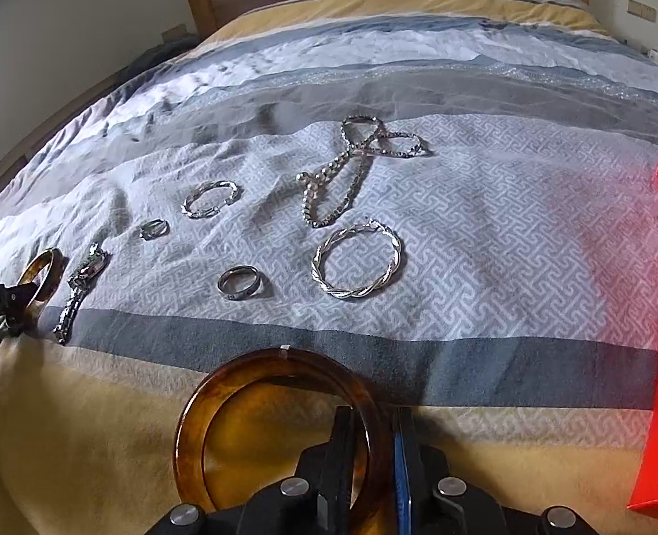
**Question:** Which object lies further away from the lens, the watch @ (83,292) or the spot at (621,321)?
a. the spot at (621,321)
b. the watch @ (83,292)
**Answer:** b

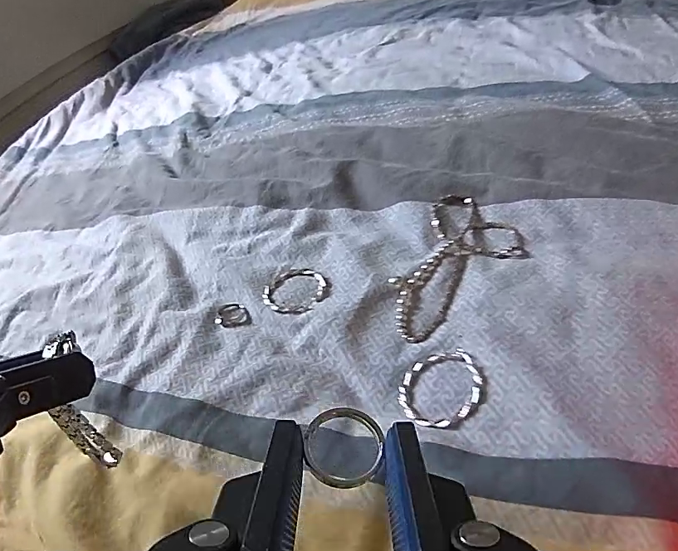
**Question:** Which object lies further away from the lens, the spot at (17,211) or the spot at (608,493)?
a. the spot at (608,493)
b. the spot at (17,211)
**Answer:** b

